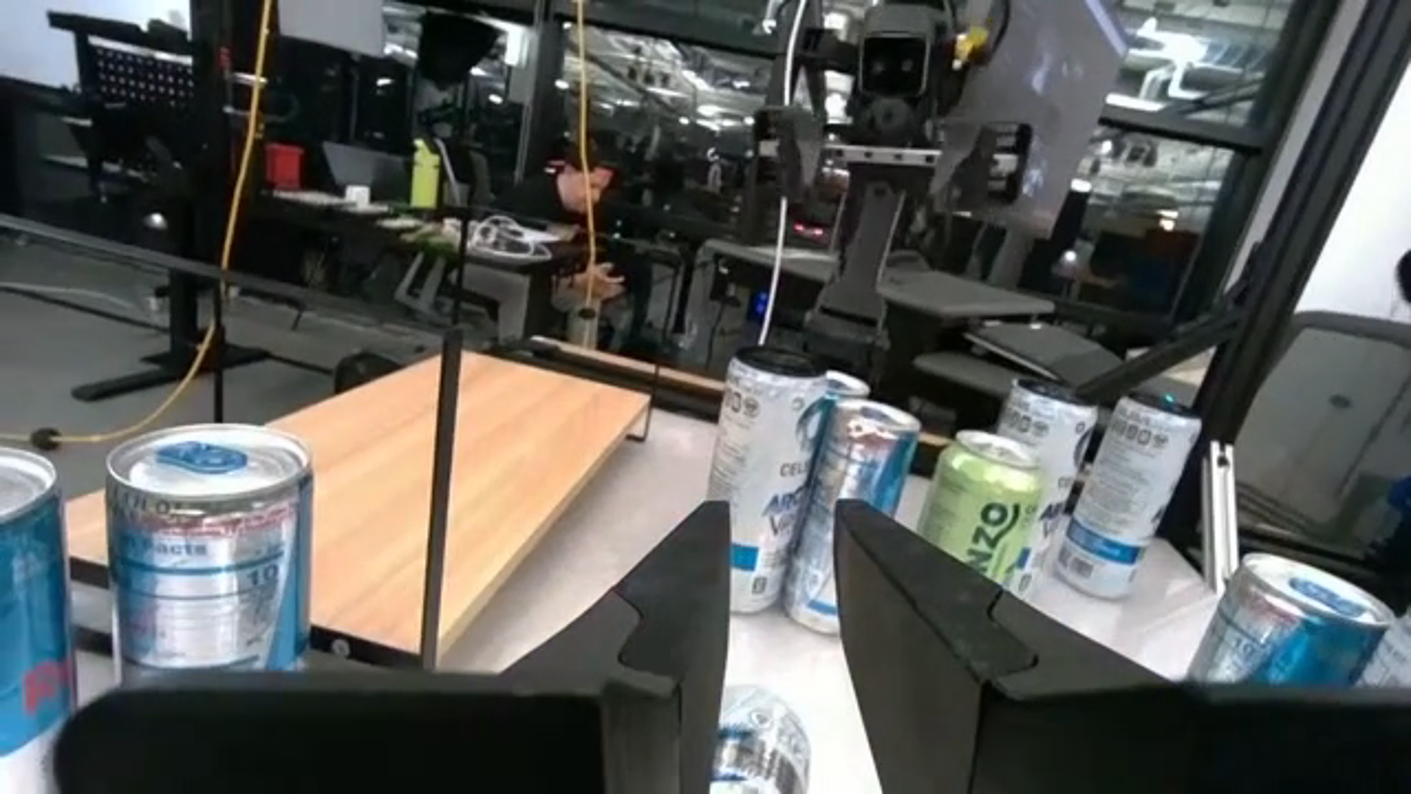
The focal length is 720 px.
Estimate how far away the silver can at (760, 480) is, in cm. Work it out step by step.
True size ≈ 5.6 cm
Opposite edges: (710, 472), (805, 489)
Apparent size = √((805 − 710)² + (489 − 472)²) = 97 px
Distance from the camera = focal length × true size / apparent size = 720 × 5.6 / 97 = 41.6 cm
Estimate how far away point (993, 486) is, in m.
0.43
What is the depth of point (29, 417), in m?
2.12
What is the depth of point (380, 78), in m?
3.16
